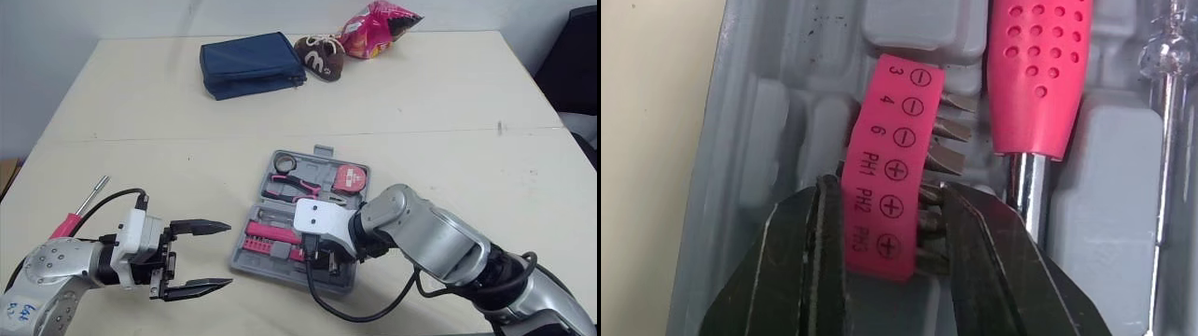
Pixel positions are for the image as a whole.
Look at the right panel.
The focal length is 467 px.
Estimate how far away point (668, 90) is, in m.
0.12
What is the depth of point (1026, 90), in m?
0.10
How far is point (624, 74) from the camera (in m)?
0.12
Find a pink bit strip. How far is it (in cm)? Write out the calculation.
Pixel: (891, 183)
Opposite edges: (870, 274), (903, 59)
Span in pixels = √((903 − 870)² + (274 − 59)²) = 218 px
Real span ≈ 4.7 cm
Depth = focal length × real span ÷ span in pixels = 467 × 4.7 ÷ 218 = 10.1 cm
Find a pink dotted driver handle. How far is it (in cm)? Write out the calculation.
Pixel: (1045, 17)
Opposite edges: (993, 5), (1090, 12)
Span in pixels = √((1090 − 993)² + (12 − 5)²) = 97 px
Real span ≈ 2.0 cm
Depth = focal length × real span ÷ span in pixels = 467 × 2.0 ÷ 97 = 9.6 cm
